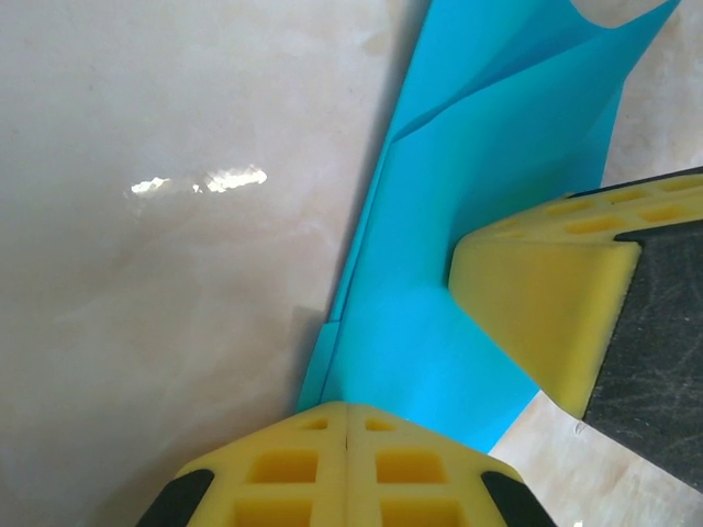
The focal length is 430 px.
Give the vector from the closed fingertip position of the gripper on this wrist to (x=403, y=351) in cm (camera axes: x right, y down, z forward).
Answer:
(1.3, -1.5, 0.4)

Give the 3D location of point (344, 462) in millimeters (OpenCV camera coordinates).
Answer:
(0, 30, 67)

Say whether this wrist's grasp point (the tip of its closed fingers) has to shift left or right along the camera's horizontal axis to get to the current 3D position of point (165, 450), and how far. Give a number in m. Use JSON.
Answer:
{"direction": "left", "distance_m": 0.032}

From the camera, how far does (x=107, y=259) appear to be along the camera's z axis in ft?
0.207

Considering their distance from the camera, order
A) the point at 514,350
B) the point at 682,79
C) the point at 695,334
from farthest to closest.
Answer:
the point at 682,79, the point at 514,350, the point at 695,334

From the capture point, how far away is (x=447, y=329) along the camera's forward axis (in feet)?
0.351

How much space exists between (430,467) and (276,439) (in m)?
0.026

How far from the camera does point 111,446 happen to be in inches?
2.69

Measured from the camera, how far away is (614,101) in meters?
0.131

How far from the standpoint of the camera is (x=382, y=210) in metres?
0.088

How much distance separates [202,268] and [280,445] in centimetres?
3.2

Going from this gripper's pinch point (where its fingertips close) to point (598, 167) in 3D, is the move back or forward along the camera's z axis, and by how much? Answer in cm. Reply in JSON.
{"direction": "forward", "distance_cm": 4.0}

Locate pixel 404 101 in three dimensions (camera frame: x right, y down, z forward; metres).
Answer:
(0.012, -0.033, 0.087)

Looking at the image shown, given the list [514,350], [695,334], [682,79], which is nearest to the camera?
[695,334]

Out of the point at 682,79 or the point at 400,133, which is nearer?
the point at 400,133

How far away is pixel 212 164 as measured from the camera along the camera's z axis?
0.069 meters

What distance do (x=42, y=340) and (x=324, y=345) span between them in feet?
0.156

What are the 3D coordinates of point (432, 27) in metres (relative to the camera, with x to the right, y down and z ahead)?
(0.018, -0.049, 0.087)

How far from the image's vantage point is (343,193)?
0.085m

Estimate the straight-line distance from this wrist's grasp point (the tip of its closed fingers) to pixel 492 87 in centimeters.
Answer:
8.3

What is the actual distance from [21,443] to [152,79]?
0.056 m

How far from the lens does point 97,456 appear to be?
0.221 feet

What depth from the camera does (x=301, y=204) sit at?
8.0 centimetres

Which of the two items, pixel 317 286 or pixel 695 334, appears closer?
pixel 695 334

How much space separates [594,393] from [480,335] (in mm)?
49

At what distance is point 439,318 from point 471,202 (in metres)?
0.029
